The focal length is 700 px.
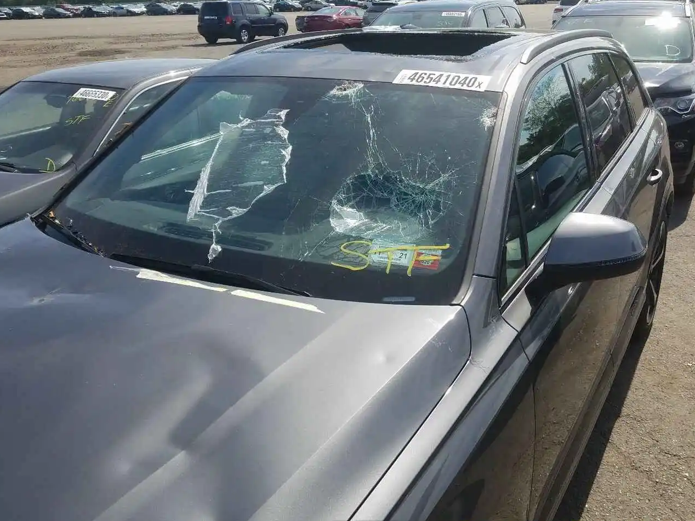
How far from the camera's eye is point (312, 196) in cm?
223

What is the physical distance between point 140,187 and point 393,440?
1.57 meters

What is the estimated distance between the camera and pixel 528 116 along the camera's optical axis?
7.70 feet

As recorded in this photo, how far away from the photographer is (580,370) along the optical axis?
2320 mm

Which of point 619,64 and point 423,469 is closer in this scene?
point 423,469

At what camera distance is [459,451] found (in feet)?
4.94

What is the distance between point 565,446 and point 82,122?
4.00m

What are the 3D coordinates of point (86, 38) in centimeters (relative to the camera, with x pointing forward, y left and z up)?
(3080, 1167, 994)

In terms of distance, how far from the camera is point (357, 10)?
3240cm

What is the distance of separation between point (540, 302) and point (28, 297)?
147 centimetres

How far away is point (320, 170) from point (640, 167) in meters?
1.83

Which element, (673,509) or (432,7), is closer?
(673,509)

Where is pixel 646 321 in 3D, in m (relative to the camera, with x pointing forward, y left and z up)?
(3.99, -1.71, -0.35)

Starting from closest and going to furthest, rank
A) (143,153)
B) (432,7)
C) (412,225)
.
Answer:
(412,225), (143,153), (432,7)

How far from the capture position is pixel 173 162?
2.67 m

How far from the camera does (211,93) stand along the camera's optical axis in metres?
2.81

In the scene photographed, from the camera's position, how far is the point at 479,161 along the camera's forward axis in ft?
6.93

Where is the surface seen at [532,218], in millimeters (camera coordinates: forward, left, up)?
(2216, -590, 135)

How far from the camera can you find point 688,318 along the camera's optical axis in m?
4.35

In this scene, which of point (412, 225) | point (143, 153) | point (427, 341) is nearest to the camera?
point (427, 341)

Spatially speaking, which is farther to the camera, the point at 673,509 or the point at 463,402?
the point at 673,509

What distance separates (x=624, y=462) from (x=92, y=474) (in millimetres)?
2459

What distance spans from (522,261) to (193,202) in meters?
1.11
